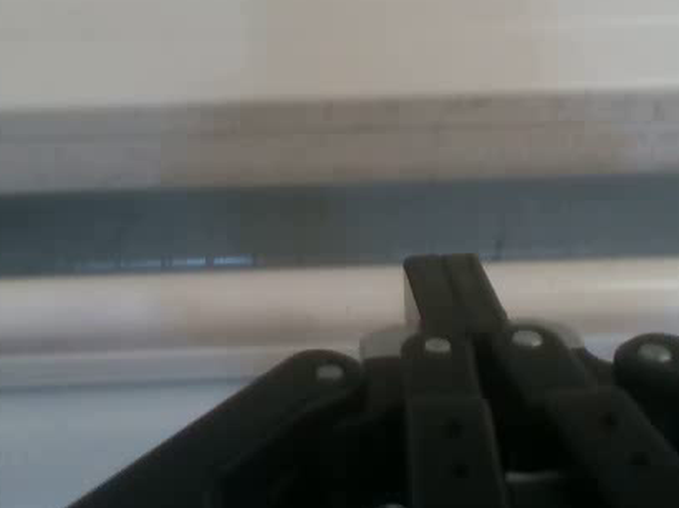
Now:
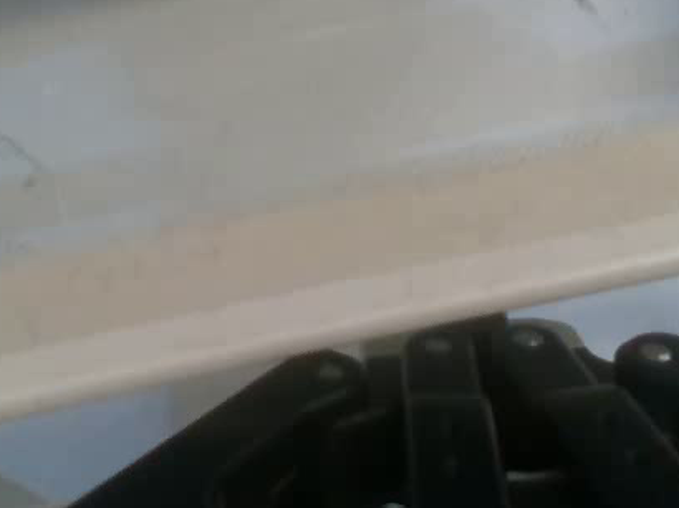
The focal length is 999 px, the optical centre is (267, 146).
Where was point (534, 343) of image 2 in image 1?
on the gripper
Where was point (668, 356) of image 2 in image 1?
on the gripper
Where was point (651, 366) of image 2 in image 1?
on the gripper
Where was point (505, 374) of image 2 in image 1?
on the gripper
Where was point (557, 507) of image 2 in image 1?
on the gripper
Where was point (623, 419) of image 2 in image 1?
on the gripper
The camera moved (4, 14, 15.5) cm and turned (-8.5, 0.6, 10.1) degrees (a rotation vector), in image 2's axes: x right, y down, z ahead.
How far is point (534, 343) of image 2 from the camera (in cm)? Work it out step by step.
Same point in image 1: it moves with the camera, so can't triangulate
Depth by eye: about 13.8 cm
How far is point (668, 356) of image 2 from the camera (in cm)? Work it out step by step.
Same point in image 1: it moves with the camera, so can't triangulate
Depth by eye: about 13.5 cm
